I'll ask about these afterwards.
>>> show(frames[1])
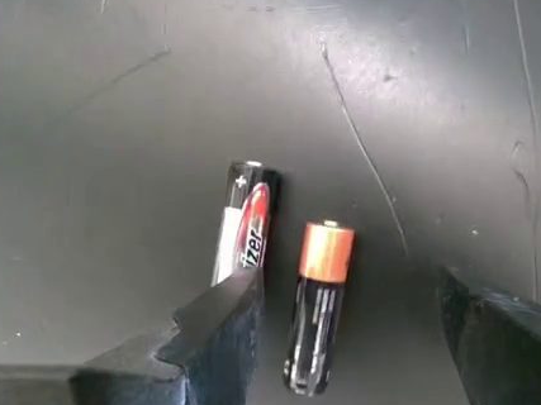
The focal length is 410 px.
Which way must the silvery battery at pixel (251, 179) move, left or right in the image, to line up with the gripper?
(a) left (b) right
b
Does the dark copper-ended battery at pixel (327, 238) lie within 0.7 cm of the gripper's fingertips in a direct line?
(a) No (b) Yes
a
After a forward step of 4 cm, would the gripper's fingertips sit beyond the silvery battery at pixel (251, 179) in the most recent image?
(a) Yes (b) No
a
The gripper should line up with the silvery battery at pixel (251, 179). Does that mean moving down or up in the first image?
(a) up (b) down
a
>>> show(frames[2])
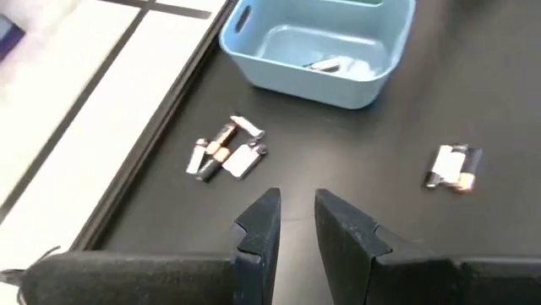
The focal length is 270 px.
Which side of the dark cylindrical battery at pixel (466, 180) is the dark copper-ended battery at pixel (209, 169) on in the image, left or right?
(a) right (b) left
b
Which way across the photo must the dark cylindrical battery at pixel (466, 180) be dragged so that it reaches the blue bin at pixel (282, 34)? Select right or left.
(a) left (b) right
a
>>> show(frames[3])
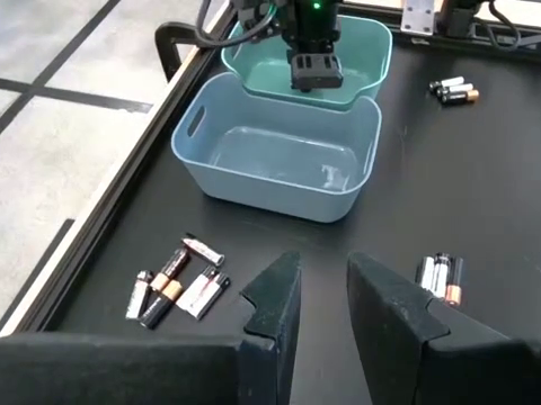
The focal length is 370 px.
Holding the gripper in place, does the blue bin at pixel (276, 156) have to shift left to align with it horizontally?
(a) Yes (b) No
b
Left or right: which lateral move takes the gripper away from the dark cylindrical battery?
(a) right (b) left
a
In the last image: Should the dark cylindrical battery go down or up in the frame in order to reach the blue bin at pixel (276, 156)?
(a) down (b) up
b
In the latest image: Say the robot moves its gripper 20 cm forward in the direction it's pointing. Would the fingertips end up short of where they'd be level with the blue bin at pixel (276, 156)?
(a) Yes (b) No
a
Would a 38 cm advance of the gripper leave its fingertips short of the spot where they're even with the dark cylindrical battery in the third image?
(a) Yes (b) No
b
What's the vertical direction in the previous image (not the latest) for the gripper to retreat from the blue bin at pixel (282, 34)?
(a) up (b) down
b
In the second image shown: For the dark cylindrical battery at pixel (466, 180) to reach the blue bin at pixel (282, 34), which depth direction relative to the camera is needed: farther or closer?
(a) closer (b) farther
b
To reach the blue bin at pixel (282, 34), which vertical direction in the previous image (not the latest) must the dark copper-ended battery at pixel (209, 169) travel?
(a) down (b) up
b
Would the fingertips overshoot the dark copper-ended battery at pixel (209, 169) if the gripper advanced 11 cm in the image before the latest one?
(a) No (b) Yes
a
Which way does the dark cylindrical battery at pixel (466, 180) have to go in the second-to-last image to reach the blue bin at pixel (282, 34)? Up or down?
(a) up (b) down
a
